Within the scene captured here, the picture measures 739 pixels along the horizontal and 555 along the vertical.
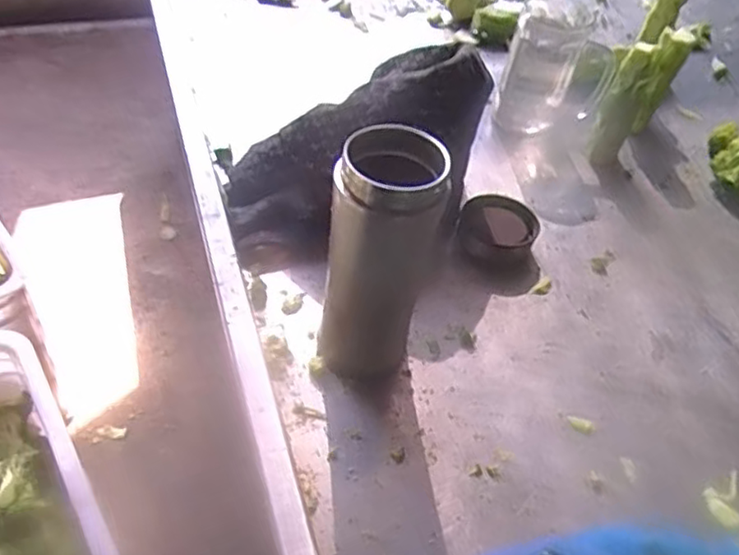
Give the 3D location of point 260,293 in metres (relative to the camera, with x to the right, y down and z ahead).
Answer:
(-0.095, 0.014, 0.561)

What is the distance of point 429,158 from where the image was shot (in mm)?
436

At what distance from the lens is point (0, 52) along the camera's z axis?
5.013 ft

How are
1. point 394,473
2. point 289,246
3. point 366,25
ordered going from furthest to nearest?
point 366,25
point 289,246
point 394,473

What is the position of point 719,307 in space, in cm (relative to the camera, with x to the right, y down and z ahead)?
(31.4, 2.7, 61.0)

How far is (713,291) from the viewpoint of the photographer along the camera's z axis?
621mm

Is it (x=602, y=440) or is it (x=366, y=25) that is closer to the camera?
(x=602, y=440)

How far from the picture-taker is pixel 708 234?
26.89 inches

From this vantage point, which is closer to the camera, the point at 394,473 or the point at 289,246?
the point at 394,473

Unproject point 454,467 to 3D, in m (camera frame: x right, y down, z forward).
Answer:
(0.060, 0.136, 0.469)

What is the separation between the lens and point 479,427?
19.43 inches

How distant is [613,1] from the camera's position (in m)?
1.024

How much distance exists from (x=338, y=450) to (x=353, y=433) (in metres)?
0.018

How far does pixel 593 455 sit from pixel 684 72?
2.021 feet

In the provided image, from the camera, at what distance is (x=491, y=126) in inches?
30.77

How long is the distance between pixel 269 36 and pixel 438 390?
622 millimetres

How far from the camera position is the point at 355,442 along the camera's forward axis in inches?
18.64

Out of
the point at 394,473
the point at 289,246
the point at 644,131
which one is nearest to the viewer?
the point at 394,473

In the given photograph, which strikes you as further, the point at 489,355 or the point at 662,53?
the point at 662,53

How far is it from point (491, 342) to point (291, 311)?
0.559 ft

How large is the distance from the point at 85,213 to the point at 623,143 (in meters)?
0.968

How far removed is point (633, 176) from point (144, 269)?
2.566ft

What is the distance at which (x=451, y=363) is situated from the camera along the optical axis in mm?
532
